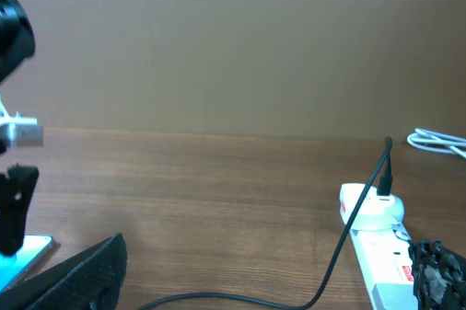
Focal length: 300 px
**Say how far the tool tip is from the phone. Answer in cm. Roughly is fine.**
34 cm.

